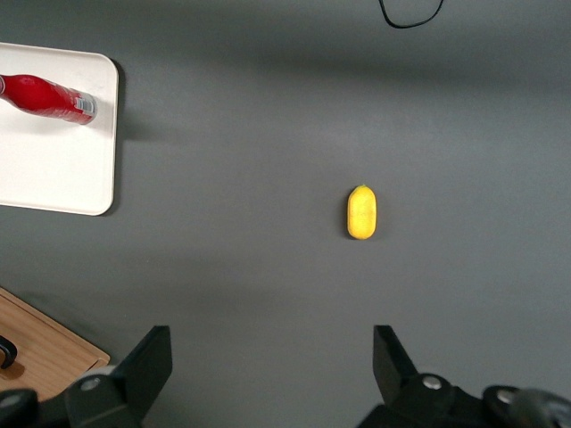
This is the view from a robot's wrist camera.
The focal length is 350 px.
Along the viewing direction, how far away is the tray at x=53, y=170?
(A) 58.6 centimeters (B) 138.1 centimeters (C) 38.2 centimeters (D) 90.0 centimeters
A
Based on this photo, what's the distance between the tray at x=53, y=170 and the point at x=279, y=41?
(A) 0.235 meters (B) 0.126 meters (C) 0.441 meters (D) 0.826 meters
C
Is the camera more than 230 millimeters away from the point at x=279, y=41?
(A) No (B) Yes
B
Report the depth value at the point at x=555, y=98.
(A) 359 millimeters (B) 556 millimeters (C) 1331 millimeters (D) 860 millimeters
B
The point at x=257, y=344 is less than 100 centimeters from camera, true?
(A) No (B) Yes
B
